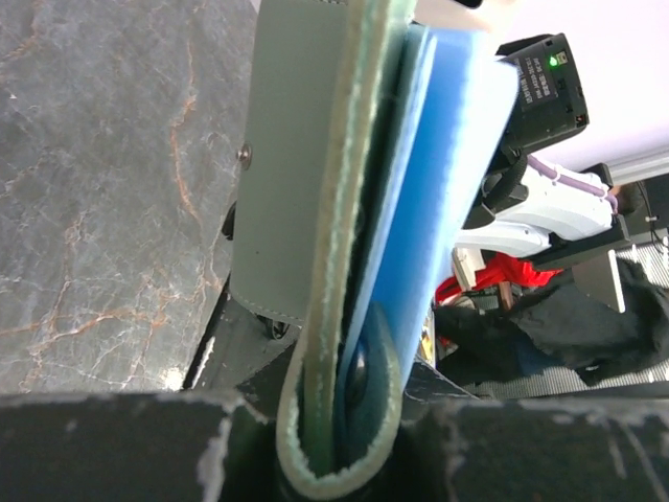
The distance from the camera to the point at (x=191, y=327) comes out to thirty-four centimetres.
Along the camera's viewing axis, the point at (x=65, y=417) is three centimetres out.
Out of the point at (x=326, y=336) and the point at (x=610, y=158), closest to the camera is the point at (x=326, y=336).
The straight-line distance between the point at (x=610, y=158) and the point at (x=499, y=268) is eighty-two centimetres.
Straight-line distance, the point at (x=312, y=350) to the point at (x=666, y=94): seventy-six centimetres.
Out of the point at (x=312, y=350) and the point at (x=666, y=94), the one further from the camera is the point at (x=666, y=94).
